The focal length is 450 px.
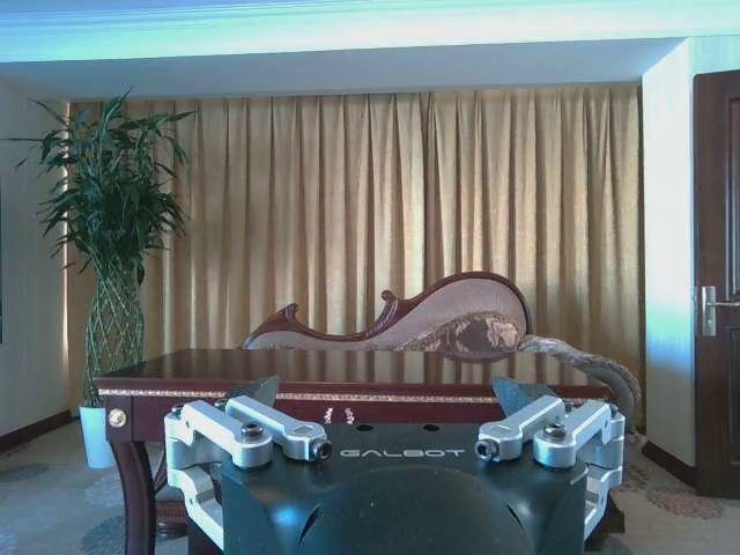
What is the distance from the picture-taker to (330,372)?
1.146 meters

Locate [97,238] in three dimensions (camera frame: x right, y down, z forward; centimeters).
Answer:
(-150.3, -23.7, 253.0)

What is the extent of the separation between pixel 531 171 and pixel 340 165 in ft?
4.384

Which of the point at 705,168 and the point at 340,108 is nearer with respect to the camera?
the point at 705,168

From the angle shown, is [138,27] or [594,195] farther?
[594,195]

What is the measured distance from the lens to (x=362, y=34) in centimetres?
239.7

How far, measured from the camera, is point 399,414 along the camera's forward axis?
1.022 meters

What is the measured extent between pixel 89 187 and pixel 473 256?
2412mm

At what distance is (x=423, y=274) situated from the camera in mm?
3131

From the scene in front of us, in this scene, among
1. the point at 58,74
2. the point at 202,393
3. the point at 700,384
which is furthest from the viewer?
the point at 58,74

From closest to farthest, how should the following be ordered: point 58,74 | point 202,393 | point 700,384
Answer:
point 202,393 < point 700,384 < point 58,74

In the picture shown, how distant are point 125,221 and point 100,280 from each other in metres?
0.363

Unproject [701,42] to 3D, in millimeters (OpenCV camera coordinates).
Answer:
(1698, -1206, 2268)

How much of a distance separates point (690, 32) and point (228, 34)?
94.55 inches

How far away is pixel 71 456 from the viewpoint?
2686 millimetres

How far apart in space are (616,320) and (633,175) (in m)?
1.009

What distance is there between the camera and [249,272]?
326.9cm

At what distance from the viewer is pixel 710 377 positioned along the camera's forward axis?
7.008 ft

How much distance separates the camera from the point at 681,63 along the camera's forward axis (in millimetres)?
2312

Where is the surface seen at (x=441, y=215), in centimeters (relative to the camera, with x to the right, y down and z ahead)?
(53.8, -46.0, 319.7)

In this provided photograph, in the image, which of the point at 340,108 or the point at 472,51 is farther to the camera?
the point at 340,108

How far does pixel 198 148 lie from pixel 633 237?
3.130 m

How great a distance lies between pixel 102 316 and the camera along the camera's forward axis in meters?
2.574
